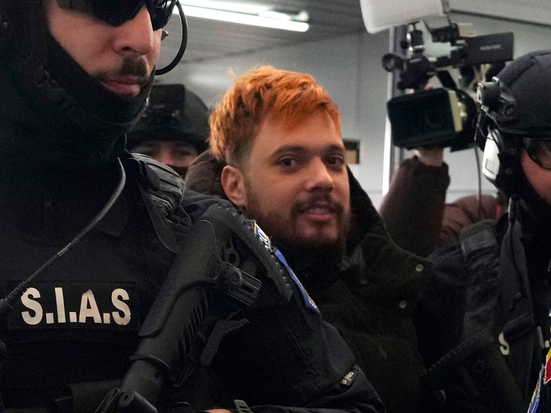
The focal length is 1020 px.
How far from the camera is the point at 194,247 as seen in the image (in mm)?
1390

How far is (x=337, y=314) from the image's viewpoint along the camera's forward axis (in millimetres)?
2313

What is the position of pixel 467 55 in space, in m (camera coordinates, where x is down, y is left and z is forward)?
(-0.45, -0.57, 3.00)

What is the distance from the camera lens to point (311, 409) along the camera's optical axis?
1469 mm

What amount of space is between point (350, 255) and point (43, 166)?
3.70 ft

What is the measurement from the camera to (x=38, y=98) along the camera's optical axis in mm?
1405

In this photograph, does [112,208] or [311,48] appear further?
[311,48]

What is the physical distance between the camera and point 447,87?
122 inches

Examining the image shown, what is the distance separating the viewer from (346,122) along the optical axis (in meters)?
8.77

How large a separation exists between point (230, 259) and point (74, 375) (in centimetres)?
26

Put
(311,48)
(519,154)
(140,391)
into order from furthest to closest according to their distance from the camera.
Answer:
(311,48)
(519,154)
(140,391)

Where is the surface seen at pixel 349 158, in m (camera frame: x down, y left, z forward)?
(-0.15, -0.23, 3.22)

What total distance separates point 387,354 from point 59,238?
1095 millimetres

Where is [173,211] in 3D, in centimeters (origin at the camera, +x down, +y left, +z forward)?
(1, 15, 152)

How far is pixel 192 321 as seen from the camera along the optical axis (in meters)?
1.35

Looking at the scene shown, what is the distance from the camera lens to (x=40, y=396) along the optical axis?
133cm

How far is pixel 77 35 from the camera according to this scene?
141 cm

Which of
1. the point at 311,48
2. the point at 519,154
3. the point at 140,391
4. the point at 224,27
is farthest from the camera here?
the point at 311,48

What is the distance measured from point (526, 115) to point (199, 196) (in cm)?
118

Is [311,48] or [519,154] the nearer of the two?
[519,154]

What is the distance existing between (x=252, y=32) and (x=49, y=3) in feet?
20.5

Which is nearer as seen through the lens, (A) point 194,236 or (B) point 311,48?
(A) point 194,236

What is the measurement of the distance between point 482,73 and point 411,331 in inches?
38.3
